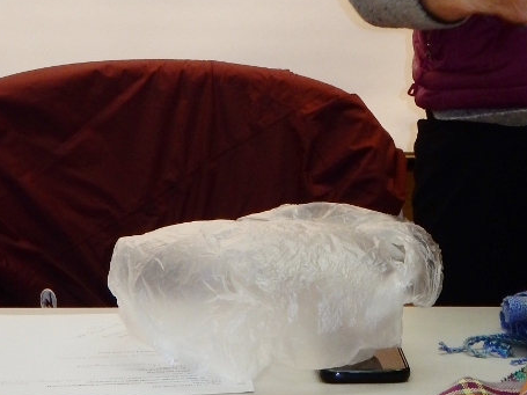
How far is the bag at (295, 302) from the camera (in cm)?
306.2
